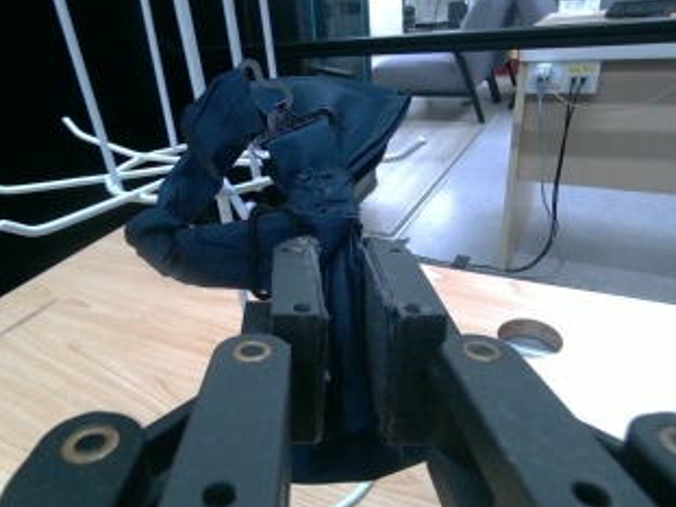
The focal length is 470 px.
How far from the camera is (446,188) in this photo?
219.4cm

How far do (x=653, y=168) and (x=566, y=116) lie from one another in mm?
259

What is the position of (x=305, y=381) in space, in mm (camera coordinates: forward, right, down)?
(75, -5, 20)

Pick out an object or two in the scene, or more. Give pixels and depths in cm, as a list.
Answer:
- navy fabric (298,155): 11.1 cm

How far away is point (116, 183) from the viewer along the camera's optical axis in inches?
8.15

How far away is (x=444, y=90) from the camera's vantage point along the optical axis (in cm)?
300.1

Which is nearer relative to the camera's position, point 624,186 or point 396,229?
point 624,186

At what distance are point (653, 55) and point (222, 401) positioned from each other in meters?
1.394

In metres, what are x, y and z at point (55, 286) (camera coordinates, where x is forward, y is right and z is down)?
(0.532, -0.334, 0.039)

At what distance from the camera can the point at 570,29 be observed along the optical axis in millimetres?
923

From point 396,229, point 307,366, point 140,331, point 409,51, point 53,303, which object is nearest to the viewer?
point 307,366

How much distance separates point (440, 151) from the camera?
2638mm

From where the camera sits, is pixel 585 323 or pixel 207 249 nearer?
pixel 207 249

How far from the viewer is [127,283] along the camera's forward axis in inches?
20.54

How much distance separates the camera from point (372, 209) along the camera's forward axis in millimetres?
2083

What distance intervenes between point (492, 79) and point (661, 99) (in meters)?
2.279

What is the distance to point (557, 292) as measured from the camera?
1.477ft

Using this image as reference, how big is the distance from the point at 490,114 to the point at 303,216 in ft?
10.763
